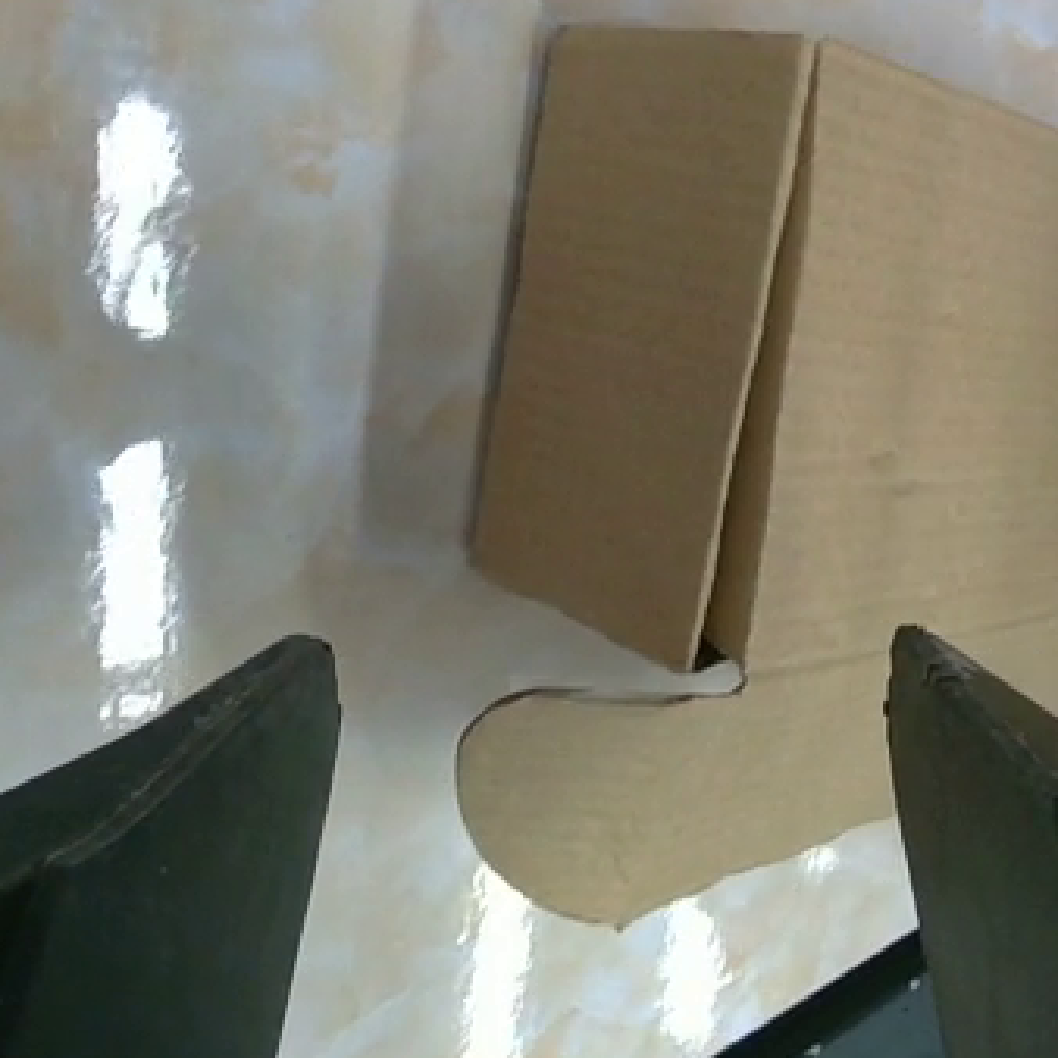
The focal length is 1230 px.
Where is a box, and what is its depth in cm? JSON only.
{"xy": [865, 345], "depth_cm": 18.2}
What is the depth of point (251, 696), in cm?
12.0
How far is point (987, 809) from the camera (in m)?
0.108
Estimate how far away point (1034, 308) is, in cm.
21.7
